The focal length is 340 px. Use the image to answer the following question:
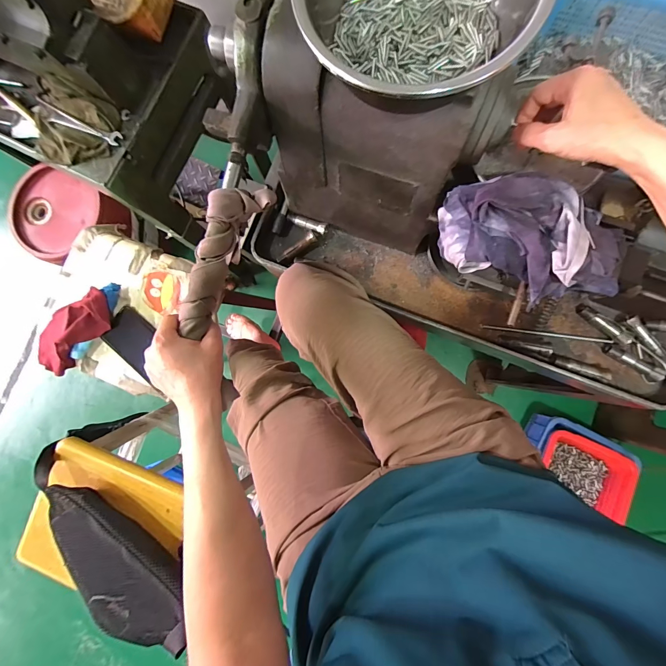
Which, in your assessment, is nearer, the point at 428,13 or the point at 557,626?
the point at 557,626

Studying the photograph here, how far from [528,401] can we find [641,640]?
1.09m

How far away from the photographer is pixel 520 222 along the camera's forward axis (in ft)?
1.02

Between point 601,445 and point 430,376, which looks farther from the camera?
point 601,445

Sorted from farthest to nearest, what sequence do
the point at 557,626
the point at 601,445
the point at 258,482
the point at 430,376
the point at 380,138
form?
the point at 601,445
the point at 258,482
the point at 430,376
the point at 380,138
the point at 557,626

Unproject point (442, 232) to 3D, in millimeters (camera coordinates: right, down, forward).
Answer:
(122, -112, 377)

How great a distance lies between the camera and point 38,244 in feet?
3.33

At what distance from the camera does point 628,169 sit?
0.27 m

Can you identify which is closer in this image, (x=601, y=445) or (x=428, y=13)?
(x=428, y=13)

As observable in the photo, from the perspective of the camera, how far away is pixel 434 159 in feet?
1.13

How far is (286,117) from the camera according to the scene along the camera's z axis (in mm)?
361

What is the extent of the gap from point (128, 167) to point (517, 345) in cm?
74.1

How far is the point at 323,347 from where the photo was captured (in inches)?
16.82

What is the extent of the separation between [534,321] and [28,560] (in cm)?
92.3

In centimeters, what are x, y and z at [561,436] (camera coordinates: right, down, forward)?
(68.2, 30.7, 100.5)

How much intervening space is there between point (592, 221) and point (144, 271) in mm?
657

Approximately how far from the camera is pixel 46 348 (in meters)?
0.61

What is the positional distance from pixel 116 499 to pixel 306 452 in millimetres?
346

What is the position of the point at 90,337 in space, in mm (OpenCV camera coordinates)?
(-436, 7, 605)

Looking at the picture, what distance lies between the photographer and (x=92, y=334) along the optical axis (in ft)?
1.99

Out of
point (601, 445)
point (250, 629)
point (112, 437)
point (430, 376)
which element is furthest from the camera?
point (601, 445)

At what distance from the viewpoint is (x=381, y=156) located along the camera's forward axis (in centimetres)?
37.1

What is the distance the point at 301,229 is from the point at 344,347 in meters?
0.28
